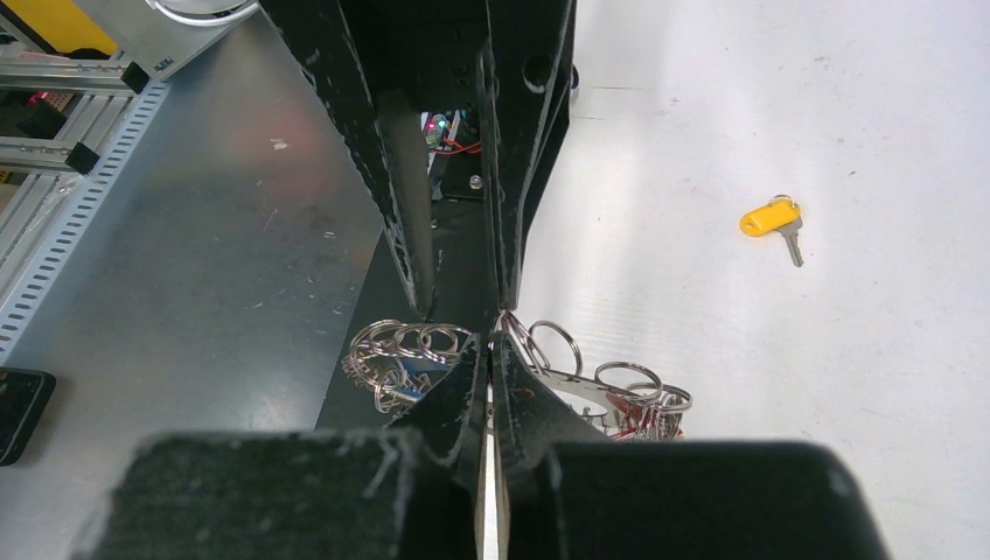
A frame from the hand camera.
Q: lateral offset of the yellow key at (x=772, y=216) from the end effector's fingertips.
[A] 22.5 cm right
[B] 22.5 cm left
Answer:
[A]
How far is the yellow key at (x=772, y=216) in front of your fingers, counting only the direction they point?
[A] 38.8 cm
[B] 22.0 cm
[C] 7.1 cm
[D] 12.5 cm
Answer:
[B]
